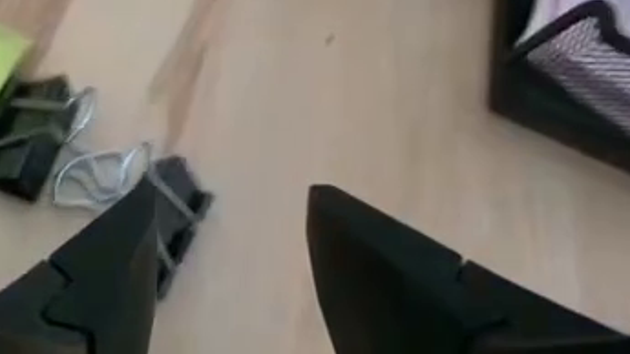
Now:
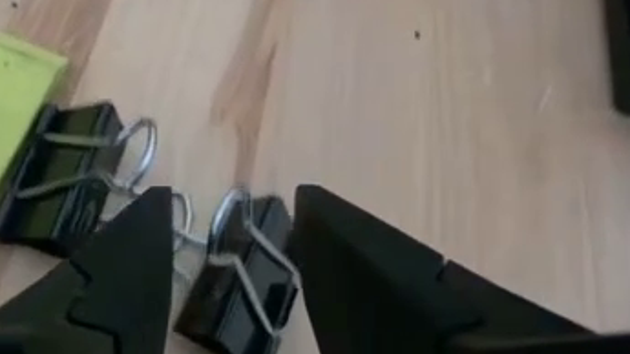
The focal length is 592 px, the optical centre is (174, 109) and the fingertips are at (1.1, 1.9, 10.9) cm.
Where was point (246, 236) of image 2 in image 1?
[152, 186]
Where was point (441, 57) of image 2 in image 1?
[348, 60]
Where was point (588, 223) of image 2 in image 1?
[456, 200]
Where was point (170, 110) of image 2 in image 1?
[116, 85]
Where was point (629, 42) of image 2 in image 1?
[505, 54]
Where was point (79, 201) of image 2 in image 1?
[35, 150]
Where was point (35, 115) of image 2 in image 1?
[3, 85]
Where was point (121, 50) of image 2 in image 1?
[79, 35]
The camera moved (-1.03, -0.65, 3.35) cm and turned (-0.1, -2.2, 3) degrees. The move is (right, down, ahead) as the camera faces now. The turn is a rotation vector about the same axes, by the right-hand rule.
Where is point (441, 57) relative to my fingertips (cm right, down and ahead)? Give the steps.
Same point in image 1: (348, 60)
Lens distortion: small
Corrected for the turn = (348, 60) rotated by (0.1, 2.2, -3) degrees = (370, 49)
Shift in x = 370 − 441 = -71 px
Pixels from centre = 370 − 174 = 196 px
Depth = (focal length × move right − pixels from centre × move ahead) / shift = (592 × (-1.03) − 196 × 3.35) / (-71) = (-609.76 − 656.6) / (-71) = -1266.36 / (-71) = 17.8 cm
Right of the camera = (x − centre x) × depth / focal length = (441 − 174) × 17.8 / 592 = 8.0 cm
Down from the camera = (y − centre y) × depth / focal length = (57 − 109) × 17.8 / 592 = -1.6 cm
From the fingertips = (right, down, depth) − fingertips = (8.0, -1.6, 17.8) − (1.1, 1.9, 10.9) = (6.9, -3.5, 6.9) cm
Would the fingertips close on that exact spot? no
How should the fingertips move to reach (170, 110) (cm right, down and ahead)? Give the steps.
Same point in image 1: (116, 85)
Lens distortion: small
Corrected for the turn = (116, 85) rotated by (0.1, 2.2, -3) degrees = (138, 87)
Shift in x = 138 − 170 = -32 px
Pixels from centre = 138 − 174 = -36 px
Depth = (focal length × move right − pixels from centre × move ahead) / shift = (592 × (-1.03) − (-36) × 3.35) / (-32) = (-609.76 − (-120.6)) / (-32) = -489.16 / (-32) = 15.3 cm
Right of the camera = (x − centre x) × depth / focal length = (170 − 174) × 15.3 / 592 = -0.1 cm
Down from the camera = (y − centre y) × depth / focal length = (110 − 109) × 15.3 / 592 = 0.0 cm
From the fingertips = (right, down, depth) − fingertips = (-0.1, 0.0, 15.3) − (1.1, 1.9, 10.9) = (-1.2, -1.9, 4.4) cm
Would the fingertips close on that exact spot? no
